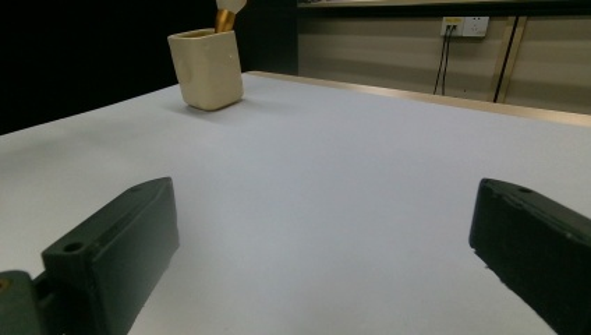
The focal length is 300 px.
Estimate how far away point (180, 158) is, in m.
0.344
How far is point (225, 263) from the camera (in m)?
0.207
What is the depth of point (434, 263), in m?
0.193
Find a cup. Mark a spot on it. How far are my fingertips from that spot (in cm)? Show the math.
Where the fingertips would meet: pixel (318, 184), depth ≈ 11.2 cm
Cup: pixel (205, 69), depth ≈ 43.3 cm
Forward = object depth - fingertip depth = 43.3 - 11.2 = 32.1 cm
Right of the fingertips ≈ -13.7 cm
Down from the fingertips ≈ -14.7 cm
Straight-line distance = √(forward² + right² + down²) = √(32.1² + (-13.7)² + (-14.7)²) = 37.9 cm
